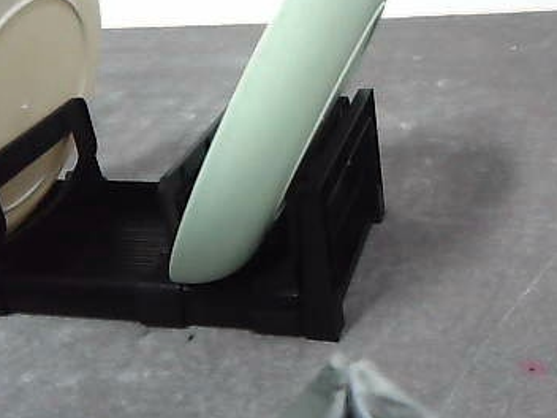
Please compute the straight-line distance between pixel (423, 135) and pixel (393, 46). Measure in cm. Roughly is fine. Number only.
20

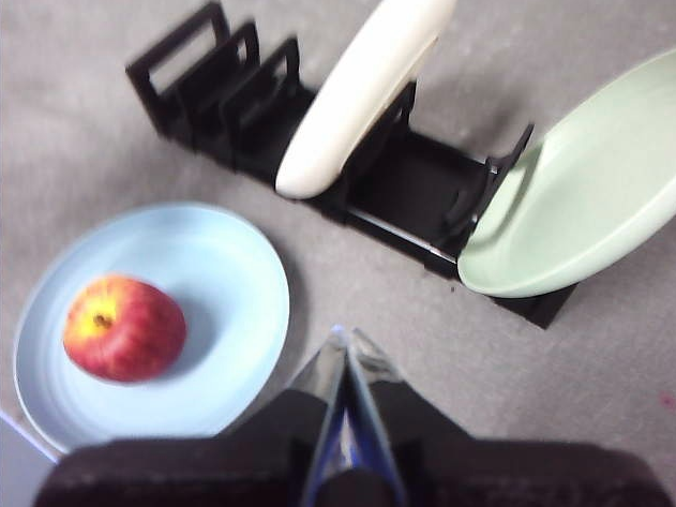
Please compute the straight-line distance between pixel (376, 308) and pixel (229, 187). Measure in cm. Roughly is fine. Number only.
18

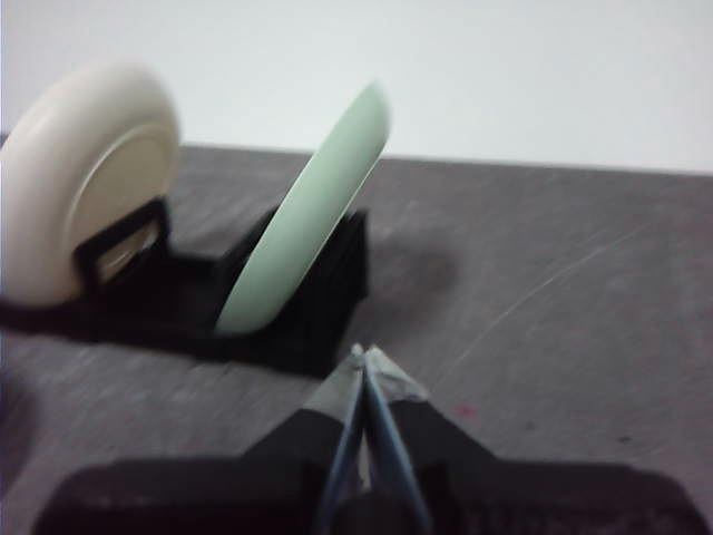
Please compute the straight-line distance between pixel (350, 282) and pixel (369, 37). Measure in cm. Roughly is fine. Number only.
48

